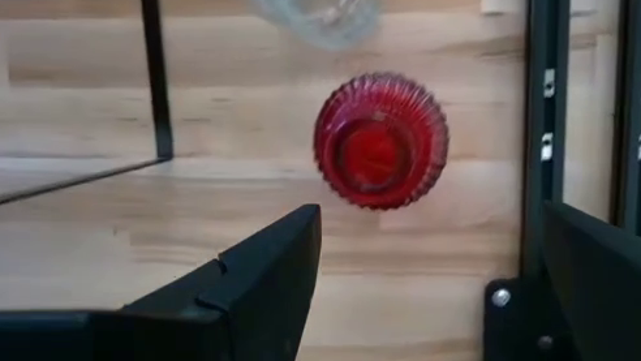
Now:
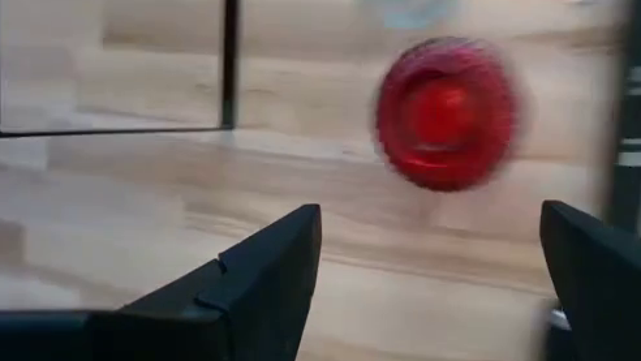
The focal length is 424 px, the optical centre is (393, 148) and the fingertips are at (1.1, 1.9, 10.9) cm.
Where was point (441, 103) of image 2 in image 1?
[376, 143]
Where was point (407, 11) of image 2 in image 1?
[333, 39]
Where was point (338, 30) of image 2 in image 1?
[266, 55]
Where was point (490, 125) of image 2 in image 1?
[423, 154]
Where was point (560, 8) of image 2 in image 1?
[469, 21]
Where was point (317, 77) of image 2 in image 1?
[251, 102]
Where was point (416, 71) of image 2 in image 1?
[350, 113]
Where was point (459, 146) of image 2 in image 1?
[396, 178]
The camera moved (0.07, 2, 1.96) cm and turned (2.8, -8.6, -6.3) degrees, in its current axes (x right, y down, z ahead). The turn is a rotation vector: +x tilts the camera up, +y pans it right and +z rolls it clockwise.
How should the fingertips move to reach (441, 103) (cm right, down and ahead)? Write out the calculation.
In image 1: (376, 143)
Lens distortion: small
With the camera's turn undone = (376, 143) rotated by (-2.8, 8.6, 6.3) degrees = (439, 165)
Disparity in y = 165 - 103 = 62 px
Pixels from centre = 165 - 148 = 17 px
Depth = (focal length * move down - pixels from centre * move ahead) / disparity = (424 * 2 - 17 * 1.96) / 62 = (848 - 33.32) / 62 = 814.68 / 62 = 13.1 cm
Right of the camera = (x - centre x) * depth / focal length = (441 - 393) * 13.1 / 424 = 1.5 cm
Down from the camera = (y - centre y) * depth / focal length = (103 - 148) * 13.1 / 424 = -1.4 cm
Offset = (right, down, depth) - fingertips = (1.5, -1.4, 13.1) - (1.1, 1.9, 10.9) = (0.4, -3.3, 2.2) cm
Between the fingers? no
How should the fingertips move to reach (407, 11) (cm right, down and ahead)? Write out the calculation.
In image 1: (333, 39)
Lens distortion: small
With the camera's turn undone = (333, 39) rotated by (-2.8, 8.6, 6.3) degrees = (408, 59)
Disparity in y = 59 - 11 = 48 px
Pixels from centre = 59 - 148 = -89 px
Depth = (focal length * move down - pixels from centre * move ahead) / disparity = (424 * 2 - (-89) * 1.96) / 48 = (848 - (-174.44)) / 48 = 1022.44 / 48 = 21.3 cm
Right of the camera = (x - centre x) * depth / focal length = (407 - 393) * 21.3 / 424 = 0.7 cm
Down from the camera = (y - centre y) * depth / focal length = (11 - 148) * 21.3 / 424 = -6.9 cm
Offset = (right, down, depth) - fingertips = (0.7, -6.9, 21.3) - (1.1, 1.9, 10.9) = (-0.4, -8.8, 10.4) cm
Between the fingers? no
